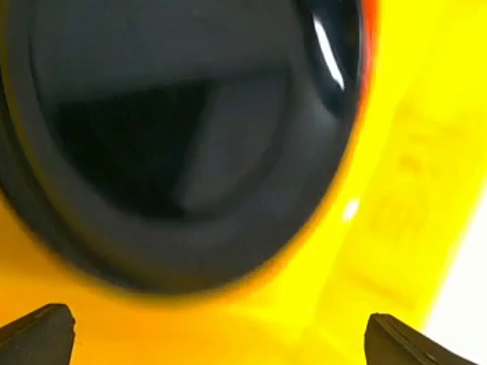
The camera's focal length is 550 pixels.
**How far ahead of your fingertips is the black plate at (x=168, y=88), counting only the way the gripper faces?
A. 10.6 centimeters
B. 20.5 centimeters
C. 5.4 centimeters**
C. 5.4 centimeters

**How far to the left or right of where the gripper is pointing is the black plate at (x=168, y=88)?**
1.4 centimeters left

